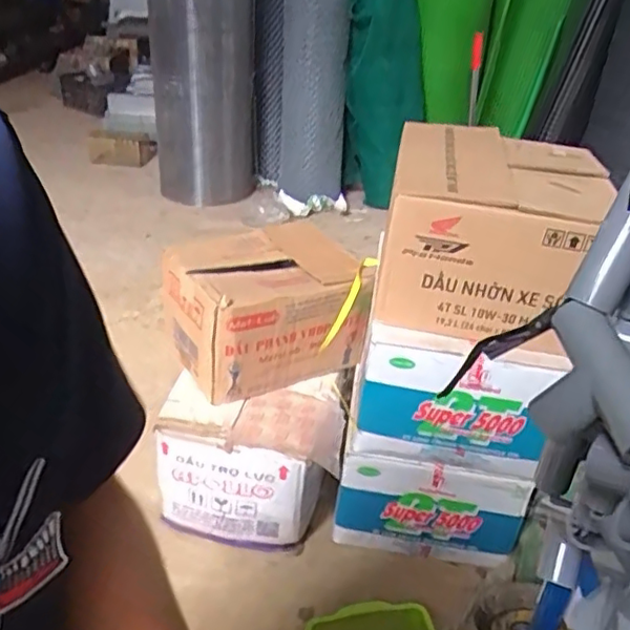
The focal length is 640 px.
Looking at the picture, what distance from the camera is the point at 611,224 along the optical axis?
334mm

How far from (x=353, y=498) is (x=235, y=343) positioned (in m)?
0.373

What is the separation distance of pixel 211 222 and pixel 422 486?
1.599 m

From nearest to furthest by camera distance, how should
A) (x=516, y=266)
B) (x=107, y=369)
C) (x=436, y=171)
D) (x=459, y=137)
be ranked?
(x=107, y=369) → (x=516, y=266) → (x=436, y=171) → (x=459, y=137)

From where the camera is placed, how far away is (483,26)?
2.280 metres

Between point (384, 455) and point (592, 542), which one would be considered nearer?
point (592, 542)

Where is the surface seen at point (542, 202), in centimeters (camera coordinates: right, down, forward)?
(35.2, -17.5, 99.2)

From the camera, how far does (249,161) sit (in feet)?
9.364

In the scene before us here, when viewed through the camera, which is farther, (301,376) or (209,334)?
(301,376)

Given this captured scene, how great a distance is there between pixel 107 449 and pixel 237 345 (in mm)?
765

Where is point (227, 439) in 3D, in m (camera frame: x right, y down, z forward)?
(-0.159, 0.226, 1.161)

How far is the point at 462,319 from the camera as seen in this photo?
42.30 inches

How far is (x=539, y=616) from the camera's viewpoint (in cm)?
106.1

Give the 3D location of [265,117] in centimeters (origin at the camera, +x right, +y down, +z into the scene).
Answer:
(-21.3, -84.4, 272.6)

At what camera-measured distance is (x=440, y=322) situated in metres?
1.090

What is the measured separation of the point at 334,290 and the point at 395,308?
0.180 meters

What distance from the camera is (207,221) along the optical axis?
2492 millimetres

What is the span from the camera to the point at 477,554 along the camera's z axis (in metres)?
1.249

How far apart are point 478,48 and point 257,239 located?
1.407 m

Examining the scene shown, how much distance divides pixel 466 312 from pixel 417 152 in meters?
0.332

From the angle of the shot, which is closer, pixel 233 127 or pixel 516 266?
pixel 516 266

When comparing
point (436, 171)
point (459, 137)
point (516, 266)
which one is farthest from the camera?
point (459, 137)

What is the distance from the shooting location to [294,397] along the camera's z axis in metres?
1.291
